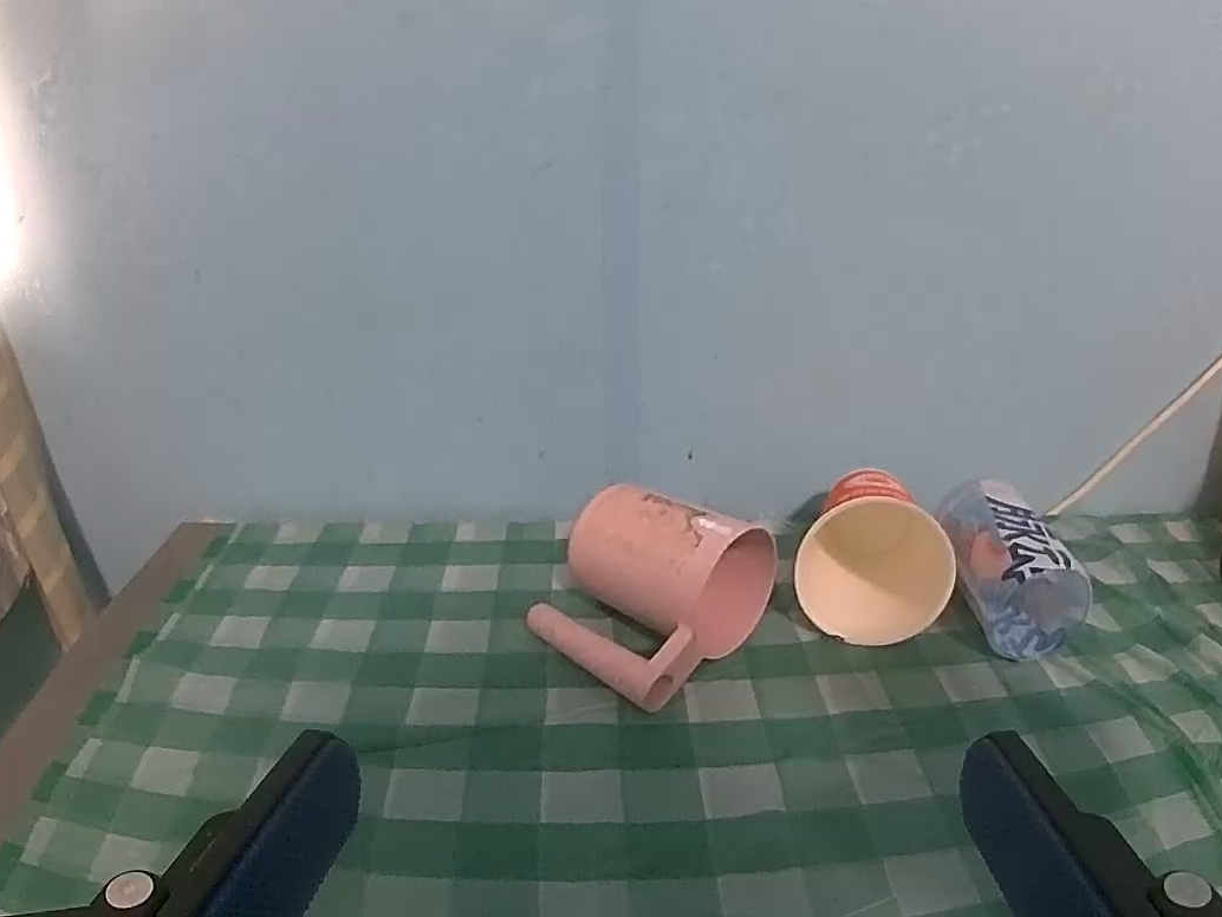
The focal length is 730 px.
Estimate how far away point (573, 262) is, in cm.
43.7
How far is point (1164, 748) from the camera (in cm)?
30.7
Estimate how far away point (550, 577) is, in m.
0.46
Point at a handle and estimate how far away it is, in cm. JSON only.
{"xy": [617, 667], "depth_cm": 35.5}
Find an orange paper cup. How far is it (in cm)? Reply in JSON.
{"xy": [873, 571], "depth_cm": 40.8}
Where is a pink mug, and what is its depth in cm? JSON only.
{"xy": [670, 565], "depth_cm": 36.2}
